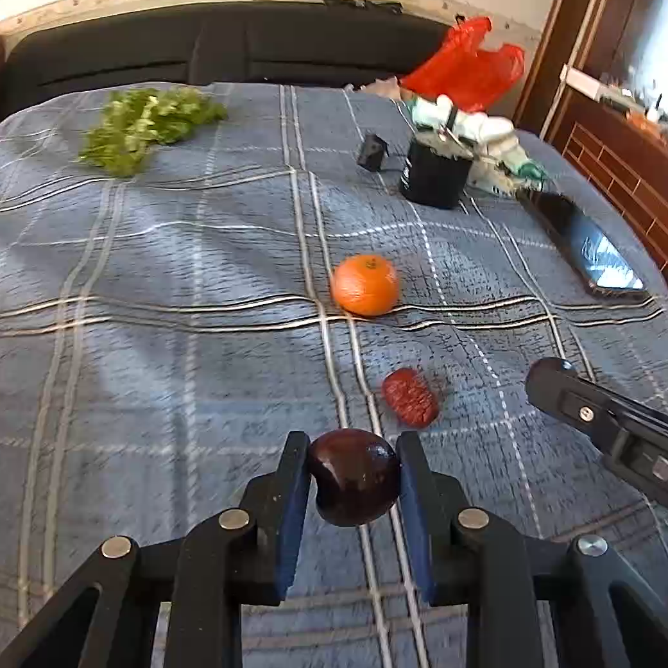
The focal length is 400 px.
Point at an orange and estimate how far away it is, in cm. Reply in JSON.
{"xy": [366, 285], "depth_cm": 21.2}
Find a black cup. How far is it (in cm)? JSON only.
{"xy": [436, 175], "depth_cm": 30.0}
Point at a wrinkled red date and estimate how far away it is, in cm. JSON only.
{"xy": [411, 398], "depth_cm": 18.1}
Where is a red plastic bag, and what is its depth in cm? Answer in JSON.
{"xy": [465, 63], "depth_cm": 82.8}
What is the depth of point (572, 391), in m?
0.147
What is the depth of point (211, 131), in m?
0.357
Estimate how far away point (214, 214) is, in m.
0.248
